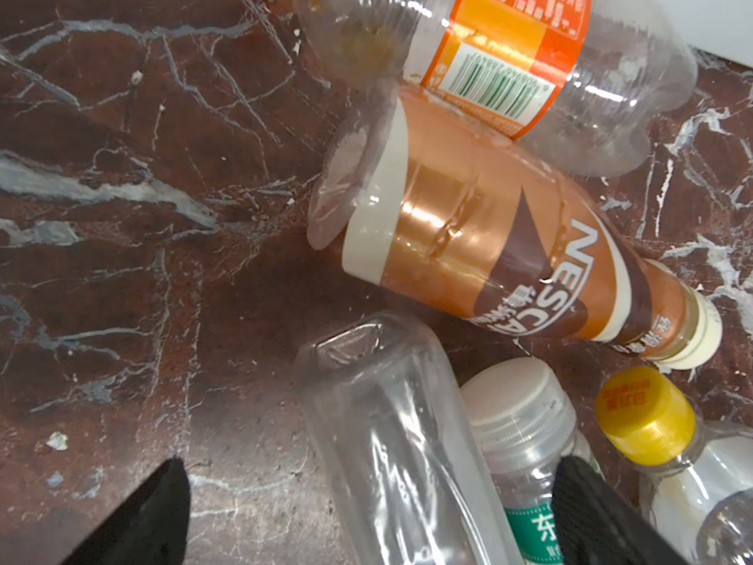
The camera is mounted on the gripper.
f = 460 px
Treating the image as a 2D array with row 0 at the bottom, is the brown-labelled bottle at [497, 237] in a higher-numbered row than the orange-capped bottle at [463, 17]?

No.

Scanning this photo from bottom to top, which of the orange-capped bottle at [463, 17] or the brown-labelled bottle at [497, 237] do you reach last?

The orange-capped bottle.

